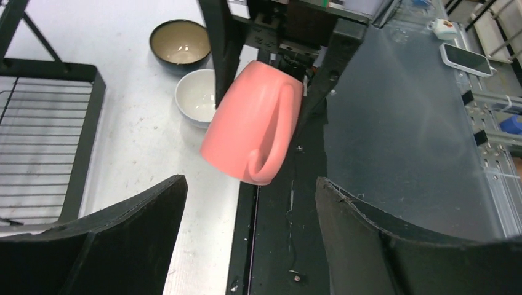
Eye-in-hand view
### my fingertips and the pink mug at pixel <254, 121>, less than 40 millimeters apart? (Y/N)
N.

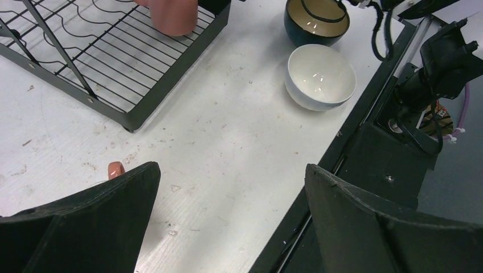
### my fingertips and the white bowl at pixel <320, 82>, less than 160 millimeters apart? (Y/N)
N.

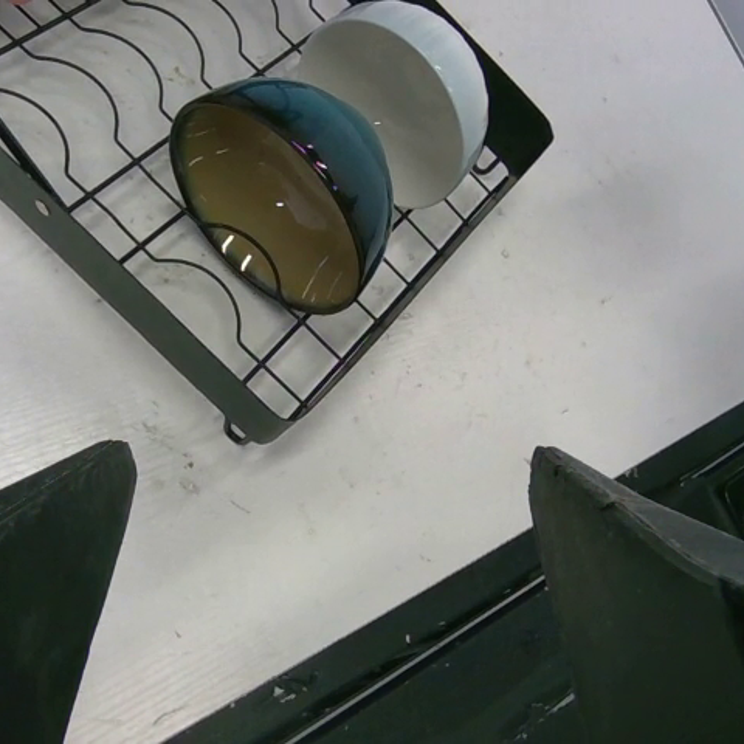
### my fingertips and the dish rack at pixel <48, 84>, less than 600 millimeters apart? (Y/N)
Y.

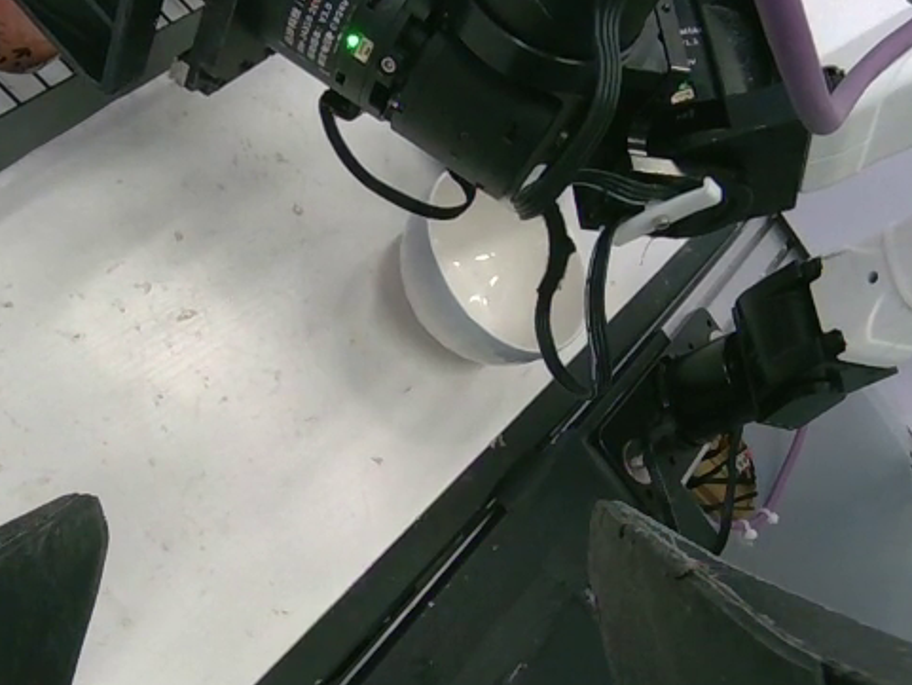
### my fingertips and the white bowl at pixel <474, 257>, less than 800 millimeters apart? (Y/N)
Y.

